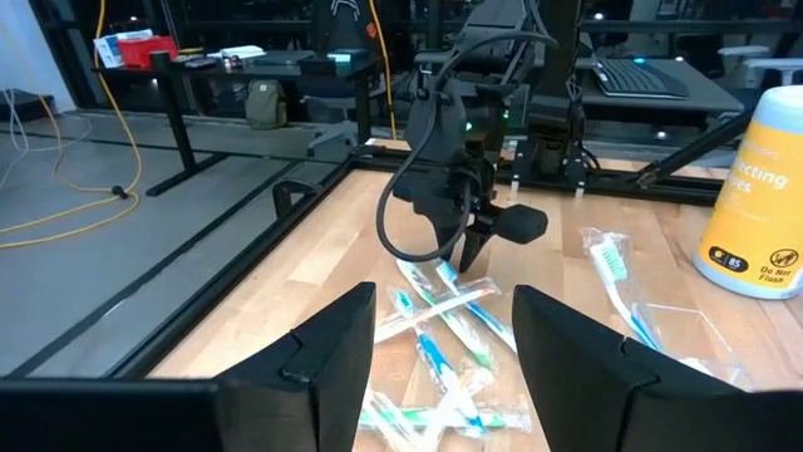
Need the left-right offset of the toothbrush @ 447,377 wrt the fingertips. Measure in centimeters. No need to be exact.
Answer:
3 cm to the right.
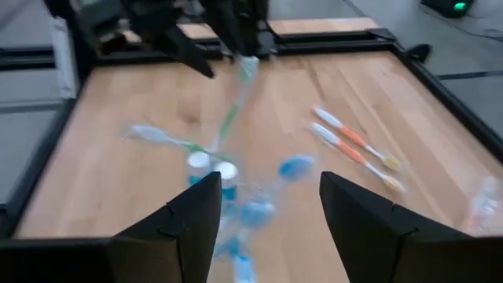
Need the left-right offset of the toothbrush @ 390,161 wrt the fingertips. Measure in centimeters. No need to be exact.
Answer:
21 cm to the right.
